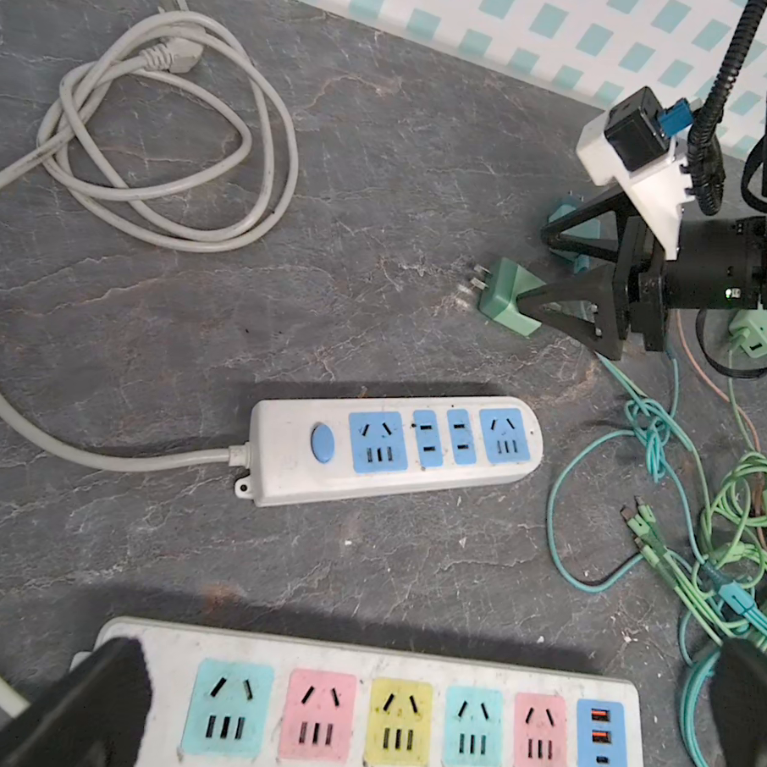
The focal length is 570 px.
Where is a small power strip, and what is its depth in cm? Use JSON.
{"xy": [333, 449], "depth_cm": 32.3}
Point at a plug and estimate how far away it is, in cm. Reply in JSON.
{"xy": [508, 280], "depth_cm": 43.2}
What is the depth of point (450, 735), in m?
0.291
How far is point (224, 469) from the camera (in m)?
0.323
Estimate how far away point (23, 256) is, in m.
0.320
